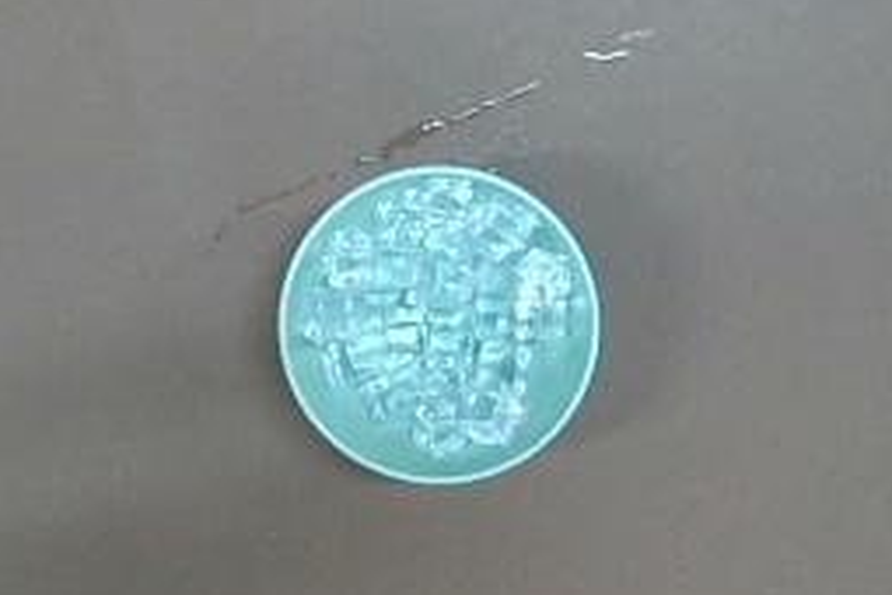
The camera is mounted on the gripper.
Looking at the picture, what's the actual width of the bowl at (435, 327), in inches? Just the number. 5.4
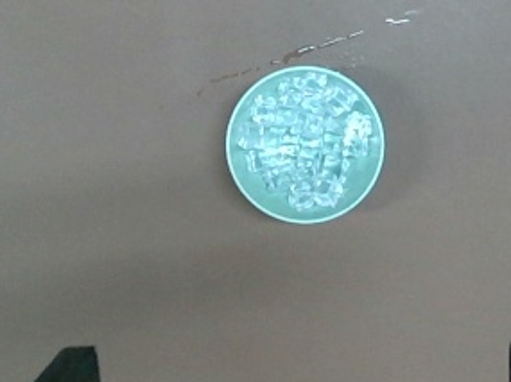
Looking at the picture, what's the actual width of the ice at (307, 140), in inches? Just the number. 4.1
